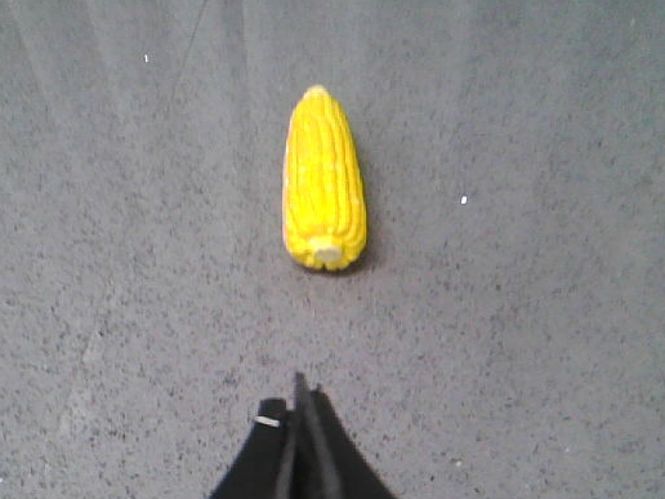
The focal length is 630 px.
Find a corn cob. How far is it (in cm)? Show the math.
Position in the image: (325, 178)
Opposite edges: (282, 178), (362, 178)
Size in the image = 362 - 282 = 80 px
Real size ≈ 5.0 cm
Depth = focal length × real size / size in the image = 630 × 5.0 / 80 = 39.4 cm
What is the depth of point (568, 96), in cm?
51.9
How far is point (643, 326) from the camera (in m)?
0.357
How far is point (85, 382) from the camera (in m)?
0.342
